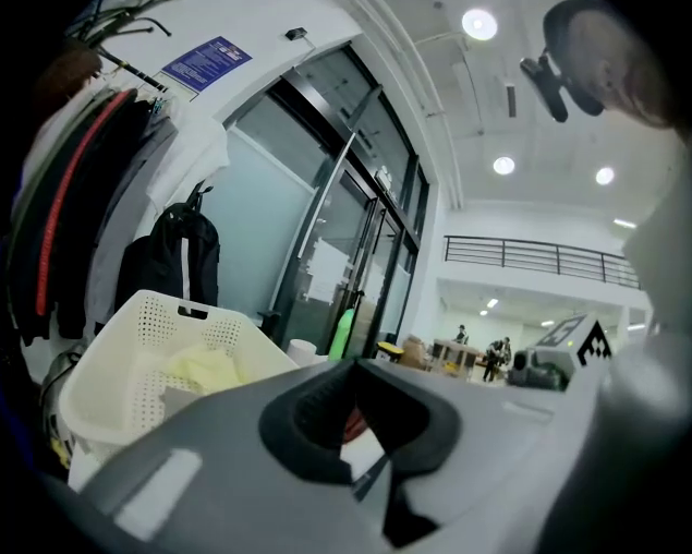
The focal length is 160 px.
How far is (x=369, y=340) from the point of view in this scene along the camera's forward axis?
7.914 feet

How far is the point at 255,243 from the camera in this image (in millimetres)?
1111

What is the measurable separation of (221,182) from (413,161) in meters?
3.70

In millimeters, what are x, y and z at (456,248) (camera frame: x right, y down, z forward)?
(3104, -823, 4083)

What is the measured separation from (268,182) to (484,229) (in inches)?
205.97

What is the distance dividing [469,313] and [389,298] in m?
3.82

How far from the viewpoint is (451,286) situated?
14.004ft

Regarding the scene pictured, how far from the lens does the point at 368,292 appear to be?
2.23 m

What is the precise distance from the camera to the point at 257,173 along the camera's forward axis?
1019mm

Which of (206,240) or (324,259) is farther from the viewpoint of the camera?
(324,259)

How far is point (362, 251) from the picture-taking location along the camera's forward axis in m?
1.93

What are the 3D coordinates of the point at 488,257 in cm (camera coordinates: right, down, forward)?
(372.6, -50.5, 346.1)

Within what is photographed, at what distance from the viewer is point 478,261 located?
3.63 m

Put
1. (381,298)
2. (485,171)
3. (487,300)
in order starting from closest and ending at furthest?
(381,298) < (485,171) < (487,300)

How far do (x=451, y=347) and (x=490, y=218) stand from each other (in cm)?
431.1

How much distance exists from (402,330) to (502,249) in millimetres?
3454

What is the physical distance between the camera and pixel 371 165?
1789 millimetres

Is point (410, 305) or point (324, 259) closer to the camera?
point (324, 259)

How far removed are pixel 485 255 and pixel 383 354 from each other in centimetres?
375.6

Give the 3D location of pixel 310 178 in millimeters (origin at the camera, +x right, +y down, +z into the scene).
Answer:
(-343, -930, 1401)

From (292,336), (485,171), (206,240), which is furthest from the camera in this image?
(485,171)

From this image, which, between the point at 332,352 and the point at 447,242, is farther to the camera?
the point at 447,242

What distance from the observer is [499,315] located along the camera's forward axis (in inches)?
155.71
